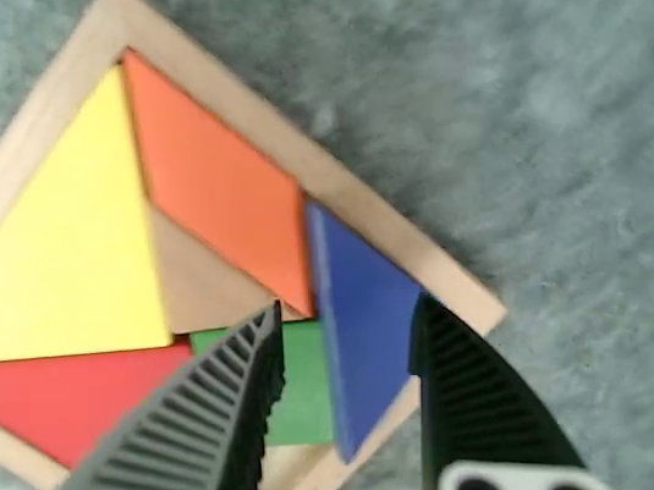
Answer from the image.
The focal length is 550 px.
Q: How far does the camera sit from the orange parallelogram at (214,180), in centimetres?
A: 13.4 centimetres.
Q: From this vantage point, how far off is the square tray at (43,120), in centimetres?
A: 13.5 centimetres.
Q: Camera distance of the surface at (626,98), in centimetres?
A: 14.3 centimetres.
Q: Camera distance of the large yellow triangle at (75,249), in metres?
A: 0.142 metres.
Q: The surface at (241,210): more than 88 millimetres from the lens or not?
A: Yes.
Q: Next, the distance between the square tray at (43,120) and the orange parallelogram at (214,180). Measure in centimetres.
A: 4.3 centimetres.
